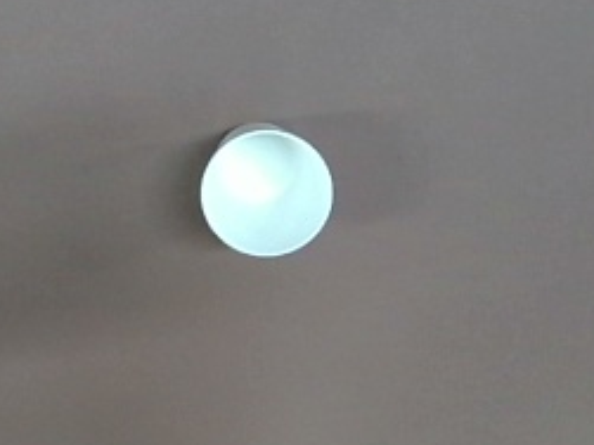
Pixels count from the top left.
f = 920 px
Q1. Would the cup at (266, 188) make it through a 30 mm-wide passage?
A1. no

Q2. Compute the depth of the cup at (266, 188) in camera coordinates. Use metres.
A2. 0.560 m

